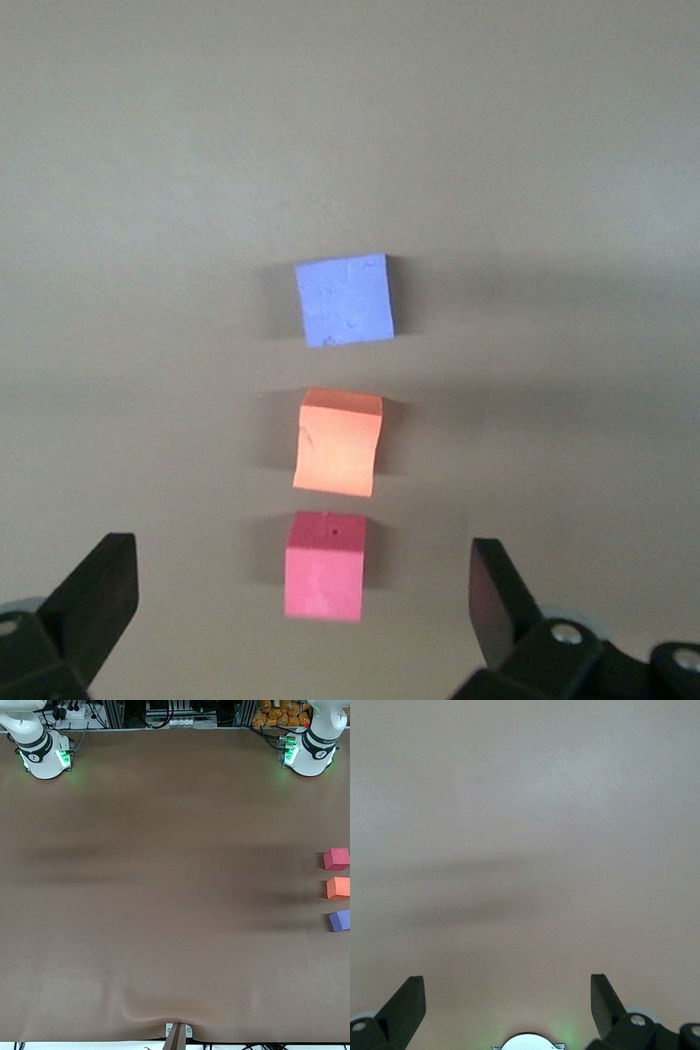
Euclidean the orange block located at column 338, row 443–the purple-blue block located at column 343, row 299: 0.104 m
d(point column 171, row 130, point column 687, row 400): 0.457 m
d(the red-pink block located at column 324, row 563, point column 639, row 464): 0.268 m
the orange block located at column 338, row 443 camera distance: 0.410 m
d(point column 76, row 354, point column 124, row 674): 0.307 m
